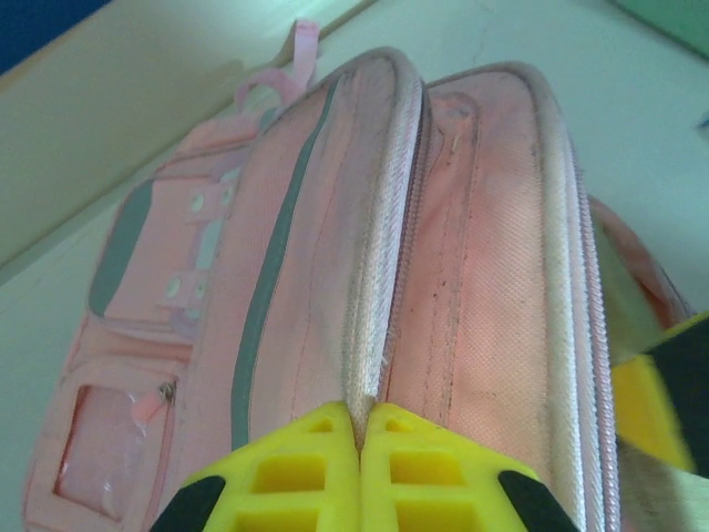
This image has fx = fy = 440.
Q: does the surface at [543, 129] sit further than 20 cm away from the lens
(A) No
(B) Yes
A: A
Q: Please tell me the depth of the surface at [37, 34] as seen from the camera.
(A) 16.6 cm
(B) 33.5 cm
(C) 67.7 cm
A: B
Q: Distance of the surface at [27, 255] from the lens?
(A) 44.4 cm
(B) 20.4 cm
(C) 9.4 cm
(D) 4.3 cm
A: A
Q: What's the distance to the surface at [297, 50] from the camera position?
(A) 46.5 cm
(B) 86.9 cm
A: A
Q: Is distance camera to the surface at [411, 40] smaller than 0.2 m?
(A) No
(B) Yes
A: A
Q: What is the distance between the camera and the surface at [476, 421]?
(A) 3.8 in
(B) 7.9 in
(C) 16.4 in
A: A
